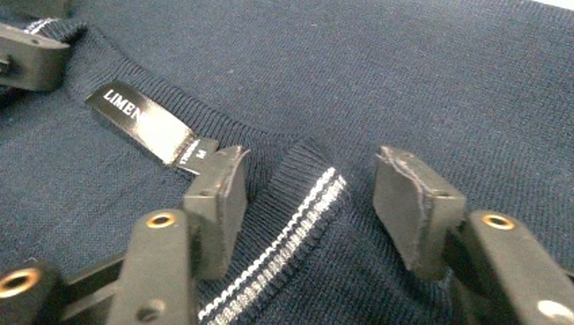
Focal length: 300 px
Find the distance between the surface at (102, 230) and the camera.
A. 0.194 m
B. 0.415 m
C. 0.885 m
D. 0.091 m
D. 0.091 m
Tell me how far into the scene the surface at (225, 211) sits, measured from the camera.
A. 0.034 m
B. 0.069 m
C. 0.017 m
B. 0.069 m
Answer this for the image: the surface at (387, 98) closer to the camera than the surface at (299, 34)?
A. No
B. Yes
B. Yes
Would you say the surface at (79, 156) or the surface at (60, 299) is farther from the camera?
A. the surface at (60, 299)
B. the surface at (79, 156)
B. the surface at (79, 156)
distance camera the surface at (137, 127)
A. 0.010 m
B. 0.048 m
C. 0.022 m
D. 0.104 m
D. 0.104 m
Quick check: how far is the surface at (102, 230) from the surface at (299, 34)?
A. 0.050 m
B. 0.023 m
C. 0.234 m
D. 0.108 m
D. 0.108 m
